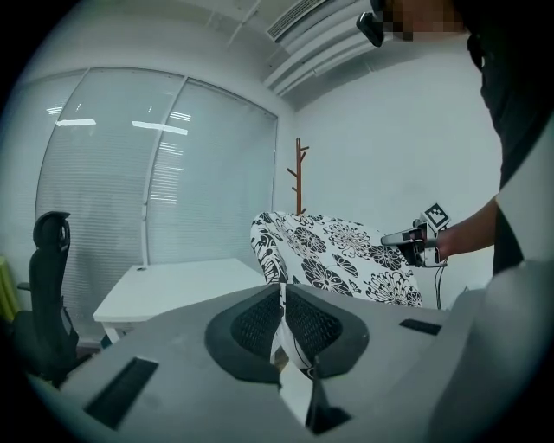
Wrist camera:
Prompt: As seen in the photo, which lies farther from the camera: the point at (376, 221) or the point at (244, 118)?
Options: the point at (376, 221) | the point at (244, 118)
Response: the point at (244, 118)

Prompt: Okay, the point at (331, 107) versus the point at (239, 147): which one's closer to the camera?
Options: the point at (331, 107) | the point at (239, 147)
Response: the point at (331, 107)

Prompt: dist the point at (376, 221) to the point at (242, 233)?
Options: 61.1 cm | 116.0 cm
Response: 116.0 cm

Prompt: Kindly provide the distance between the point at (244, 118) and the point at (355, 197).
Options: 140.8 cm | 37.5 cm | 273.0 cm | 72.6 cm
Response: 140.8 cm

Prompt: Length of the straight line joining the point at (331, 107) and the point at (179, 221)?
Options: 81.5 cm | 602.0 cm | 158.8 cm | 309.2 cm
Response: 158.8 cm

Prompt: How far off is the point at (355, 197) from whoever took this picture?
Options: 93.3 cm | 157.9 cm
Response: 93.3 cm

